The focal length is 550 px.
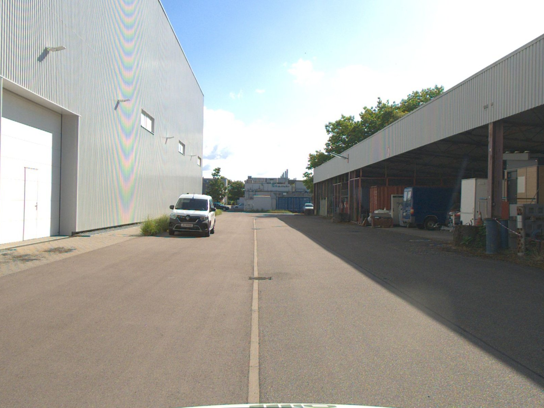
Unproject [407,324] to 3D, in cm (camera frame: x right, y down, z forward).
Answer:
(172, 146, 701)

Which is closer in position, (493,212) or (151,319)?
(151,319)

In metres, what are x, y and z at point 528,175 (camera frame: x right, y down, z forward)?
(9.00, -0.96, 19.44)

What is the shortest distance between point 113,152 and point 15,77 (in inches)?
424

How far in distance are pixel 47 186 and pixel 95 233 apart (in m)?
3.20

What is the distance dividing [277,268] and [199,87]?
5328 centimetres

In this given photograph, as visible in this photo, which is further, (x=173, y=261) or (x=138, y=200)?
(x=138, y=200)

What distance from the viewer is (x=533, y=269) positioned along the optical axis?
40.3 ft

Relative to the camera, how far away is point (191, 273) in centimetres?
1205

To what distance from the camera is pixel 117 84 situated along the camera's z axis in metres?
26.4

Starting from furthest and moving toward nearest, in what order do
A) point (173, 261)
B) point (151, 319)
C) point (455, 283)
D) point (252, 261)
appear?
point (252, 261) → point (173, 261) → point (455, 283) → point (151, 319)

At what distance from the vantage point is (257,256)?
1674 centimetres

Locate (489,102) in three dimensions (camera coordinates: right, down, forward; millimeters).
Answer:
(6999, -3127, 17761)

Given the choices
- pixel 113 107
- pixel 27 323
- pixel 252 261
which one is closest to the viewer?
pixel 27 323

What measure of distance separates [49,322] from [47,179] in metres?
13.9

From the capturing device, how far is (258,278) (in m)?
11.9

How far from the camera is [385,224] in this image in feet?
110

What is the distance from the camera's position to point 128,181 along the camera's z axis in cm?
2902

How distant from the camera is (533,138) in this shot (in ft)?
99.6

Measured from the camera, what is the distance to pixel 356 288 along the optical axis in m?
10.1

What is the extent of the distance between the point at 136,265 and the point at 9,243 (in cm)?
598

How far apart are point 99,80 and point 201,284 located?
15624 millimetres

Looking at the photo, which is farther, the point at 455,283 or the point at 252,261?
the point at 252,261
